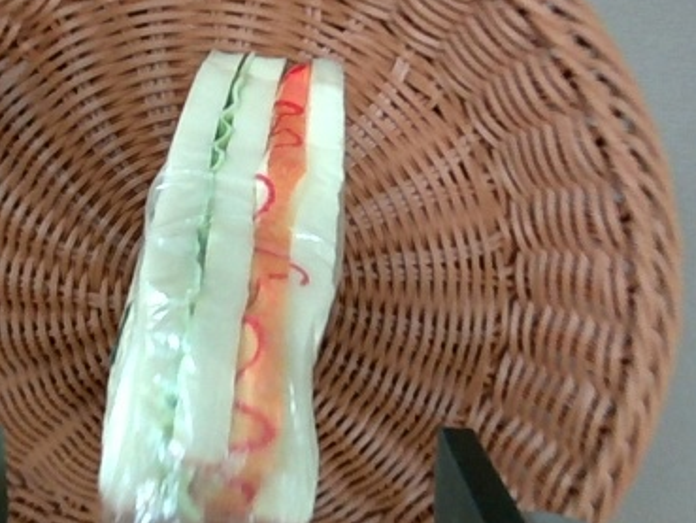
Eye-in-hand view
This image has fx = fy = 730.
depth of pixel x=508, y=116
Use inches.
9.7in
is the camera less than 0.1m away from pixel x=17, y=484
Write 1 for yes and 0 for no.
0
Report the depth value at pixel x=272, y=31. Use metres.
0.246m
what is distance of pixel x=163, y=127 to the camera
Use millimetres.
252mm
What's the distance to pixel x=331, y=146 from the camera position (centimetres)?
21.0cm
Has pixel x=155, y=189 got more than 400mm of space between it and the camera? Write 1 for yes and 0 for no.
0
